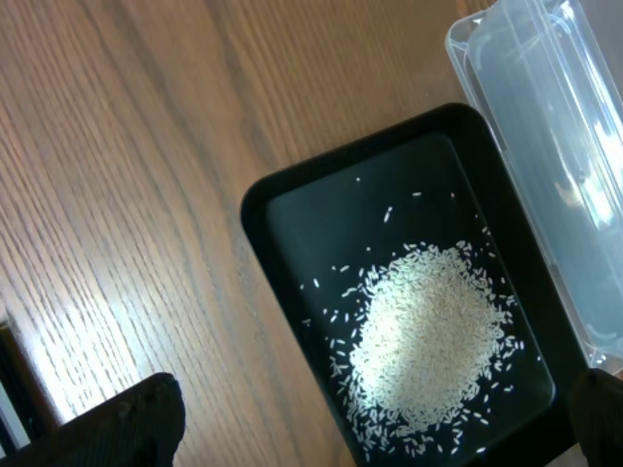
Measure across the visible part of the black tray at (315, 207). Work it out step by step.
Physical size ≈ 18.9 cm
Edge pixels: (309, 362), (544, 266)
Size in pixels = sqrt((544 - 309)^2 + (362 - 266)^2) = 254 px
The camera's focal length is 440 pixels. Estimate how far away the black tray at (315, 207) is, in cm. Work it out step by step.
Depth = focal length * physical size / size in pixels = 440 * 18.9 / 254 = 32.7 cm
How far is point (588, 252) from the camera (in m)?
0.320
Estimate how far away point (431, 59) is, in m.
0.340
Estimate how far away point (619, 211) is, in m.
0.275
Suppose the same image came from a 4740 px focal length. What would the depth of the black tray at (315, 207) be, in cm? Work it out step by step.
Depth = focal length * physical size / size in pixels = 4740 * 18.9 / 254 = 352.7 cm
